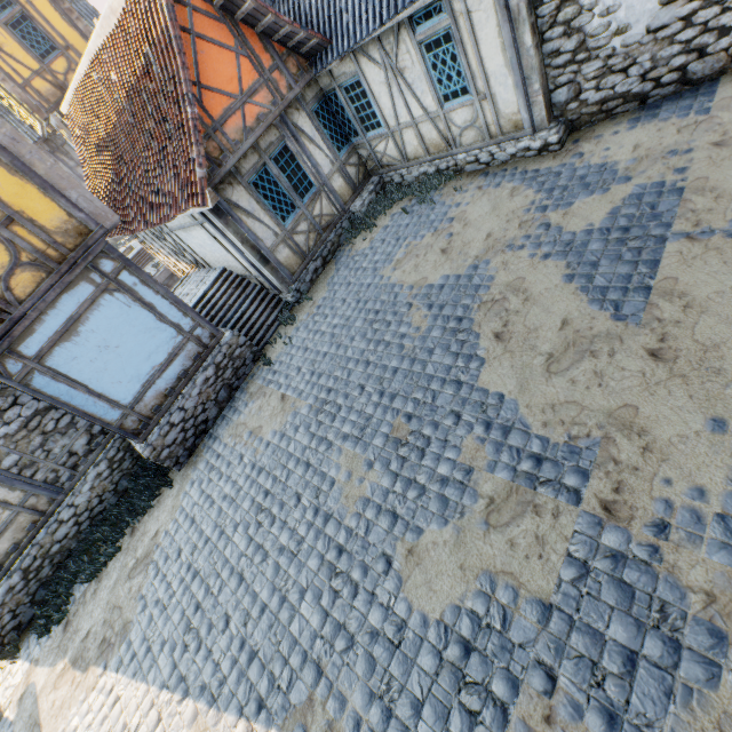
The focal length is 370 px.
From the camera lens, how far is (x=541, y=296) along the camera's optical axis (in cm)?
582

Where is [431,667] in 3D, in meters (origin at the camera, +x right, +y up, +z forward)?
(0.70, -3.21, 3.90)

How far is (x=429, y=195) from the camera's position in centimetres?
940

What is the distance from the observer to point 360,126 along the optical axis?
974cm

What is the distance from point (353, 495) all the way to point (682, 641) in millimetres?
3814

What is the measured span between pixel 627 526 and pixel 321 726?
13.1ft

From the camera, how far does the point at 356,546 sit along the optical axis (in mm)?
5121

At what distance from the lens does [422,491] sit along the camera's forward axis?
16.6 feet

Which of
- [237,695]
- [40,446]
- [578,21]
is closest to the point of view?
[237,695]

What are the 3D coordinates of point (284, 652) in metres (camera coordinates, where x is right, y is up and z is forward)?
(-1.08, -3.77, 4.82)

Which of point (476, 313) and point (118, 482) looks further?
point (118, 482)

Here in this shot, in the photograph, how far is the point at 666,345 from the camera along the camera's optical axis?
14.6 feet

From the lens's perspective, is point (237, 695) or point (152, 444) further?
point (152, 444)

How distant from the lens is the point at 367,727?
3.90 meters

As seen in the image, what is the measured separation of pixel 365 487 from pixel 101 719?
556 centimetres

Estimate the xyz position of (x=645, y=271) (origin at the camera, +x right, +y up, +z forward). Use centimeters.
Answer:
(392, 132, 513)

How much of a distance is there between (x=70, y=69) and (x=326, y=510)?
65.8 ft

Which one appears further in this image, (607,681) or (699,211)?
(699,211)

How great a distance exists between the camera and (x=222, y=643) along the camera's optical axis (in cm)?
537

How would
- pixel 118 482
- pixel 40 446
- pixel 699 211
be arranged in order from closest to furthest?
pixel 699 211
pixel 40 446
pixel 118 482

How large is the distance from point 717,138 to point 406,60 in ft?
19.3

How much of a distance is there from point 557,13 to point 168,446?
1114cm

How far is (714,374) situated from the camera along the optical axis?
13.2 feet
